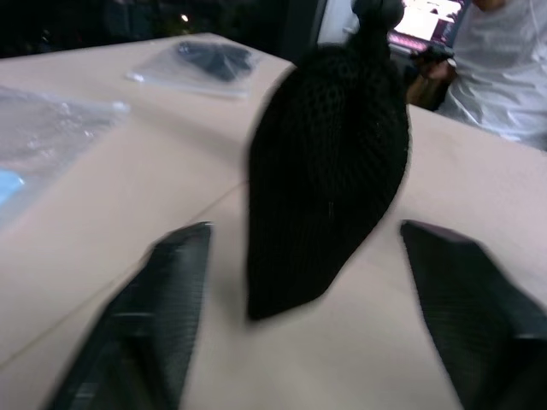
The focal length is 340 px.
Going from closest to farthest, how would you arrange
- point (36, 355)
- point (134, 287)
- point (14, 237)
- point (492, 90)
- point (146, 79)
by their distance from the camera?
1. point (134, 287)
2. point (36, 355)
3. point (14, 237)
4. point (146, 79)
5. point (492, 90)

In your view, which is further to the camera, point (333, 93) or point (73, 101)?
point (73, 101)

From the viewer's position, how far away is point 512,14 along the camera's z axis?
3.098 ft

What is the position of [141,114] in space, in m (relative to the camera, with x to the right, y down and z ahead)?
(-0.160, -0.111, 0.402)

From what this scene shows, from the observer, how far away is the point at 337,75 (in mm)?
103

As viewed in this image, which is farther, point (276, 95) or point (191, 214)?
point (191, 214)

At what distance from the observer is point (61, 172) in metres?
0.29

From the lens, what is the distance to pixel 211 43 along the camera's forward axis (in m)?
0.60

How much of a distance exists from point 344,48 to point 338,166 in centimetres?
3.8

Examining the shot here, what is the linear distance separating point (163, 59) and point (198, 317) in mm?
586

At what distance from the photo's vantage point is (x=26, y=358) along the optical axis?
0.17 metres

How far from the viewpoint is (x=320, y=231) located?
4.80 inches

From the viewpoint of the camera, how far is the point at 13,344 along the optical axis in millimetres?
172

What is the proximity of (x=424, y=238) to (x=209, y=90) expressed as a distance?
46.2 cm

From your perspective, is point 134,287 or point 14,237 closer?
point 134,287

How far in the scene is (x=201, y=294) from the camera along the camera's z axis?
0.09 meters

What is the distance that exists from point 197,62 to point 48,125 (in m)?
0.29

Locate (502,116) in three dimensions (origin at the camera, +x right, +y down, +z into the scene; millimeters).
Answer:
(691, -275, 1019)

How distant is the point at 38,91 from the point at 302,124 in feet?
1.40

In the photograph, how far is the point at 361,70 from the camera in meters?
0.10

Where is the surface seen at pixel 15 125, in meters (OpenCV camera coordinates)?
(-0.257, -0.081, 0.329)

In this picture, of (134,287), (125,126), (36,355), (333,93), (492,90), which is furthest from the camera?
(492,90)

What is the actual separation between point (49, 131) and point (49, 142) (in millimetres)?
22
